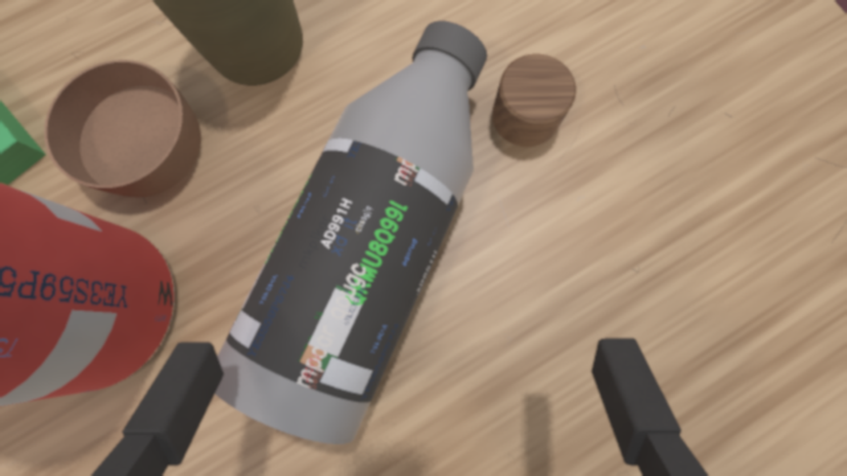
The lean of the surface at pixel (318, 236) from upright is 73 deg.
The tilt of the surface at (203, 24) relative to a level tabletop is 89 deg.
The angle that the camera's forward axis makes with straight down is 12 deg.
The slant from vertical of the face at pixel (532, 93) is 90 deg.
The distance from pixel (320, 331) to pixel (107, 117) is 165 mm.
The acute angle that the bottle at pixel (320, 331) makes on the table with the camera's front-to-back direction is 27 deg.
